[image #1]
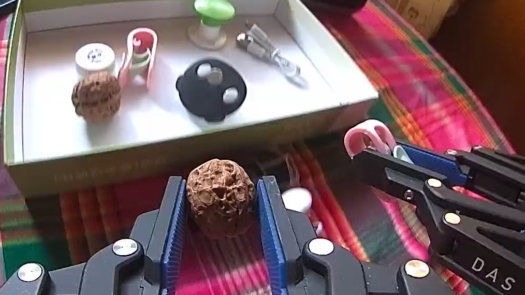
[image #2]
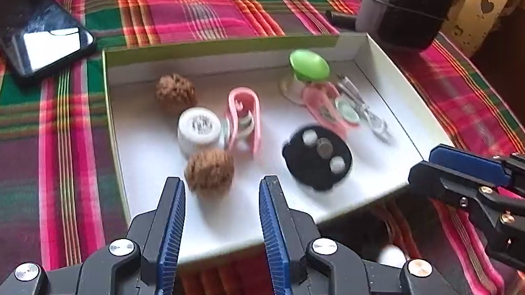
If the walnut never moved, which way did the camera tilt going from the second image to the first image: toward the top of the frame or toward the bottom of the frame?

Toward the top of the frame.

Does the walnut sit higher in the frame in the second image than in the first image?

Yes.

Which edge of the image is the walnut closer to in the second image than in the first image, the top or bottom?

Top.

